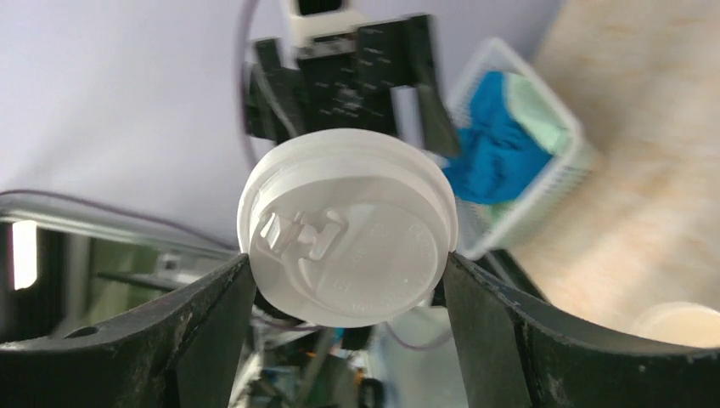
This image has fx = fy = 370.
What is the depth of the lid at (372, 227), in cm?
13.9
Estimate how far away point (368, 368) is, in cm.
107.4
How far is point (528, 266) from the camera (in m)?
0.600
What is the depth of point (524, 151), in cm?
53.7
